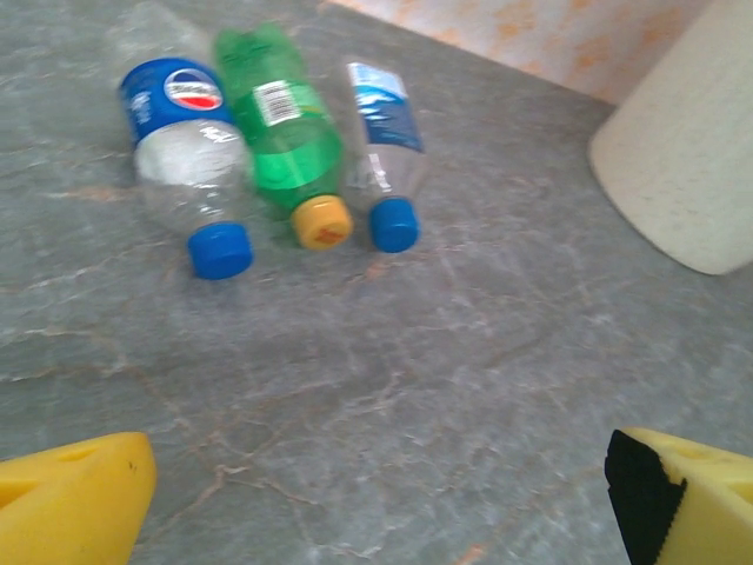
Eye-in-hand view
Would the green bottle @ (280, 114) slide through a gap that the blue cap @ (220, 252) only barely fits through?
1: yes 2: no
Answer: 2
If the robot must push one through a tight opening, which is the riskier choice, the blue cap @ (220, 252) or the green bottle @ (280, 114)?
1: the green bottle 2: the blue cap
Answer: 1
